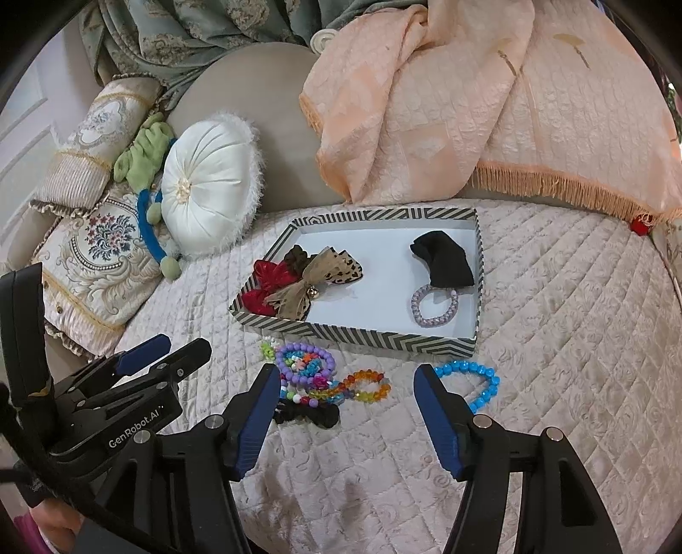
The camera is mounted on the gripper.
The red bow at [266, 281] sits 391 millimeters from the camera.
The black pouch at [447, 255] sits 285 millimeters from the camera.
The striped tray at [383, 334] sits 253 millimeters from the camera.
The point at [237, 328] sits 386 millimeters from the camera.
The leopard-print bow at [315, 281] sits 347 millimeters from the camera.
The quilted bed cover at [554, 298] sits 238 millimeters from the camera.
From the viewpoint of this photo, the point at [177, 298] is 533 millimeters away.
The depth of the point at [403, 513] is 159 millimeters.
